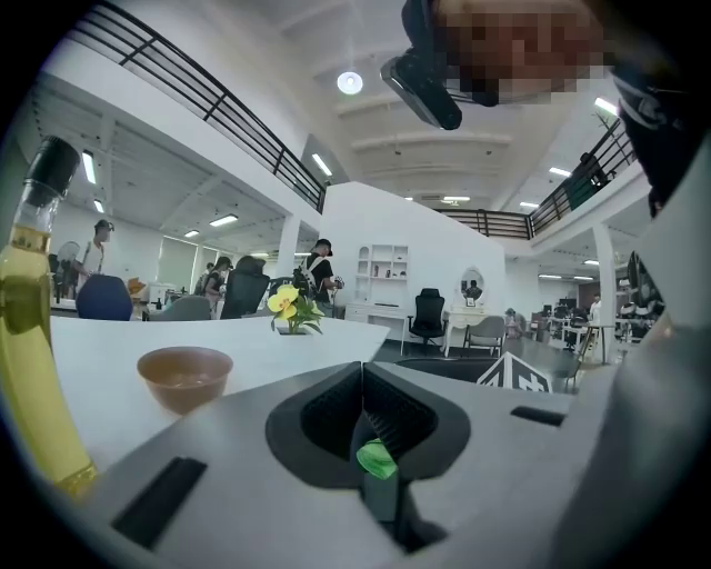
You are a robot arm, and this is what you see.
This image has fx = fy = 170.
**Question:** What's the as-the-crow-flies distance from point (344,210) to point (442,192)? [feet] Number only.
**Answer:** 17.3

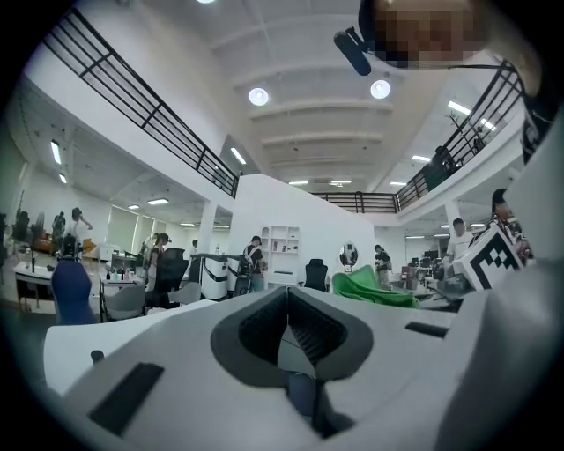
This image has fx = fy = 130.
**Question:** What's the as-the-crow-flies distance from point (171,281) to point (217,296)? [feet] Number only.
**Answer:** 3.5

